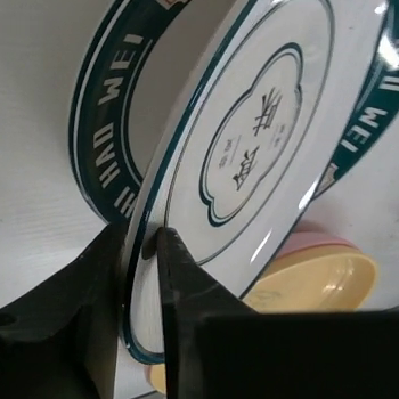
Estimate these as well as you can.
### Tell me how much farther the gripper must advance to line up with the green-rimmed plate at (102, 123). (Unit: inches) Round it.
Roughly 2 inches

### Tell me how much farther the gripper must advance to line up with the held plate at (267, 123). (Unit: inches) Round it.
Roughly 2 inches

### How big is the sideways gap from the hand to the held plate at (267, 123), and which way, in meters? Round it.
0.05 meters right

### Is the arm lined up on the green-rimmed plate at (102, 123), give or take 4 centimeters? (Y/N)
Y

